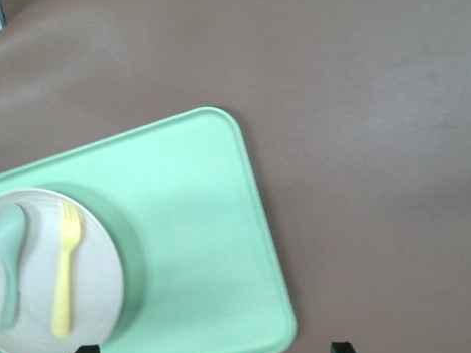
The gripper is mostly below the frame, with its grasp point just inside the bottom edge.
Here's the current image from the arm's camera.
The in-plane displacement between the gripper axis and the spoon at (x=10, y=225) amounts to 9 in left and 0 in up.
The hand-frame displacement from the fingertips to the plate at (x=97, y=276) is 6 in left, 2 in down and 10 in forward.
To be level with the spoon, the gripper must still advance 10 in.
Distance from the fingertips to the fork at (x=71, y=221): 12 in.
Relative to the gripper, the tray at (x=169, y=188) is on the left.
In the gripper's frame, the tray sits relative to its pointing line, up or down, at 2 in up.
